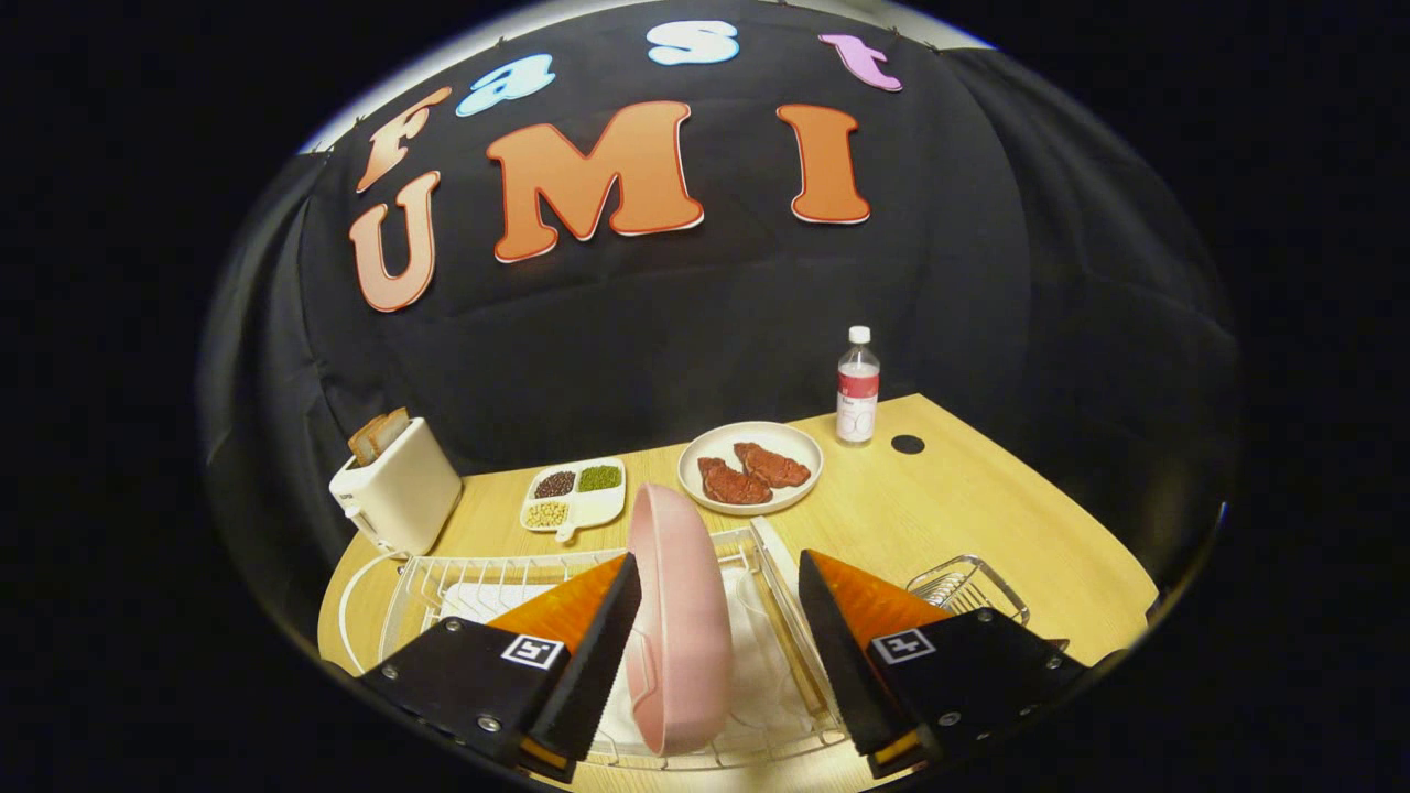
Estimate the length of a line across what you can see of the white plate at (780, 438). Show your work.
Physical size ≈ 19.6 cm
Edges: (678, 468), (822, 468)
Apparent size = 822 - 678 = 144 px
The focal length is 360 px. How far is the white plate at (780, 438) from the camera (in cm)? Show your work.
Distance from the camera = focal length · physical size / apparent size = 360 · 19.6 / 144 = 49.0 cm
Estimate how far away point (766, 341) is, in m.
0.61
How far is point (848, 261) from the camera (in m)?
0.56
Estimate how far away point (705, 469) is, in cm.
48.8
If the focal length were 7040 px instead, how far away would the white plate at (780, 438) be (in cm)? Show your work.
Distance from the camera = focal length · physical size / apparent size = 7040 · 19.6 / 144 = 958.2 cm
